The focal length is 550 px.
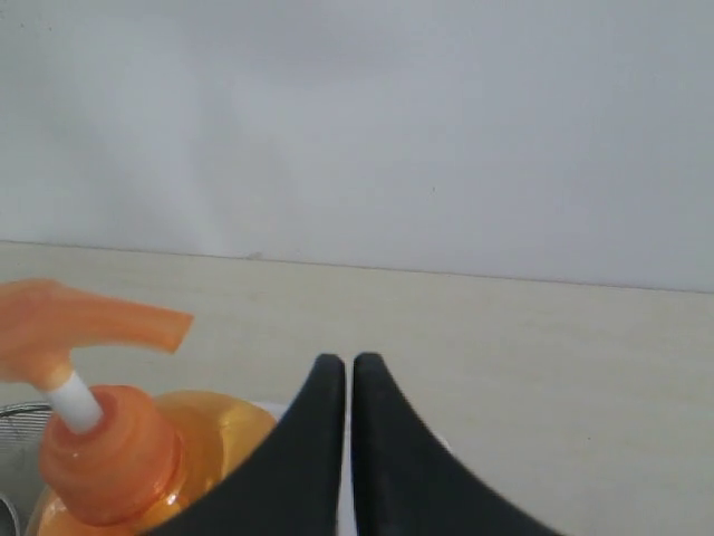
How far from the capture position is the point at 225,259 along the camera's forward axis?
25.10 inches

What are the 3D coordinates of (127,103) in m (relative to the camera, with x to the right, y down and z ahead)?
(-0.213, -0.131, 0.518)

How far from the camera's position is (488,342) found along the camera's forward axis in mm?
479

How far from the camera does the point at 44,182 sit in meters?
0.636

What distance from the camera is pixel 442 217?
0.504 metres

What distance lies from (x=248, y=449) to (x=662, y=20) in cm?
34.6

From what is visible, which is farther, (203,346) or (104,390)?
(203,346)

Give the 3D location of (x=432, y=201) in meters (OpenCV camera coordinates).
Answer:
(0.069, -0.038, 0.494)

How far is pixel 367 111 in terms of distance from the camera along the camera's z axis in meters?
0.451

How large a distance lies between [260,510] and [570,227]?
17.93 inches

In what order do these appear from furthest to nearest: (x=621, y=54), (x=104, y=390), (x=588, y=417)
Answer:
(x=588, y=417), (x=621, y=54), (x=104, y=390)

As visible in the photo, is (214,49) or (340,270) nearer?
(214,49)

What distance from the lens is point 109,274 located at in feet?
2.146

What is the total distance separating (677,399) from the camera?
0.408 m

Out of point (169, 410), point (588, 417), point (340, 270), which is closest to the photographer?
point (169, 410)

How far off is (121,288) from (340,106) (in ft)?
1.140

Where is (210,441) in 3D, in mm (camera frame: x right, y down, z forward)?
(-50, 69, 192)

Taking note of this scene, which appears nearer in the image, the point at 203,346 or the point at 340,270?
the point at 203,346

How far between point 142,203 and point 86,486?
49.2cm

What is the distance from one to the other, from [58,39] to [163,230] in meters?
0.221

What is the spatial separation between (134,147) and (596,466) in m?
0.492

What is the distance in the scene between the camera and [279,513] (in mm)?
62

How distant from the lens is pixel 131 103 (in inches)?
20.36
